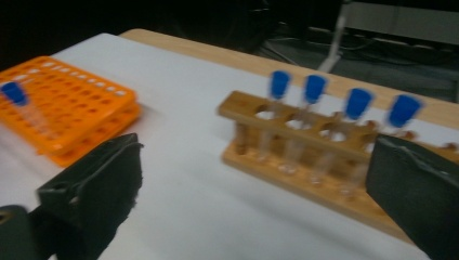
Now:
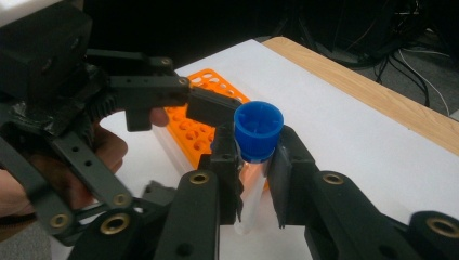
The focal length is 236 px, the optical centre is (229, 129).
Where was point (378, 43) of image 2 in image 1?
[246, 36]
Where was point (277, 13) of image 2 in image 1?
[152, 23]
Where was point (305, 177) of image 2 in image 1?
on the gripper
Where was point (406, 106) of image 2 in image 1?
[240, 58]
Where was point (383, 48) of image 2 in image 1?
[252, 40]
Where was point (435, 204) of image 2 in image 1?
hidden
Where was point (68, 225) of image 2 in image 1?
out of view
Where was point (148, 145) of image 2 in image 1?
out of view
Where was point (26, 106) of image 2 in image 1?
out of view
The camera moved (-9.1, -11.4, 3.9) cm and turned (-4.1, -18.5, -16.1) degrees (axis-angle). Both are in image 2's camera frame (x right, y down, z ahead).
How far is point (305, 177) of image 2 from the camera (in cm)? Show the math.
Same point in image 1: it moves with the camera, so can't triangulate
Depth ≈ 7.3 cm
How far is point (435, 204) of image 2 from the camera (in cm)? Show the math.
Same point in image 1: hidden, so can't triangulate
Depth ≈ 27.8 cm
